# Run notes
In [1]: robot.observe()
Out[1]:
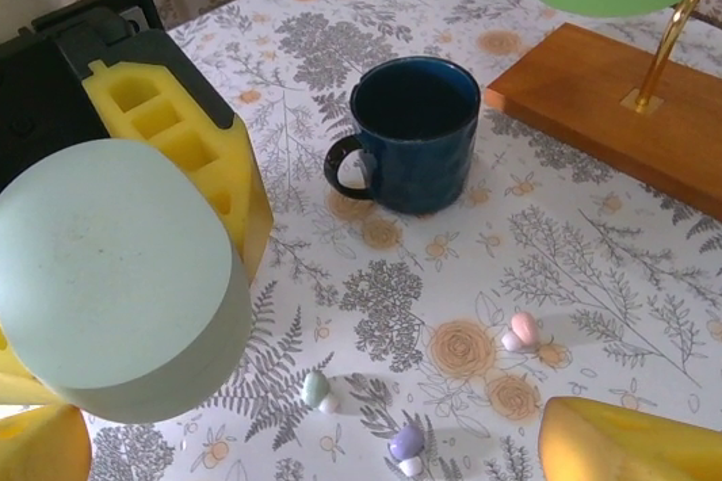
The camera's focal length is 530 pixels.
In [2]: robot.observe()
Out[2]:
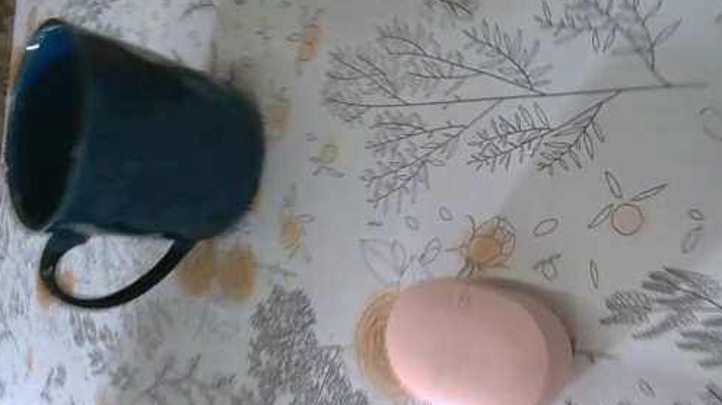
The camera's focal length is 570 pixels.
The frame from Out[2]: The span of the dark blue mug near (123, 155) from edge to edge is 4.4 inches.
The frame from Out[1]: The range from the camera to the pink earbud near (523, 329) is 12.9 inches.
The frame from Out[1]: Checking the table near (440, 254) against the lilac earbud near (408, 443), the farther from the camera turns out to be the table.
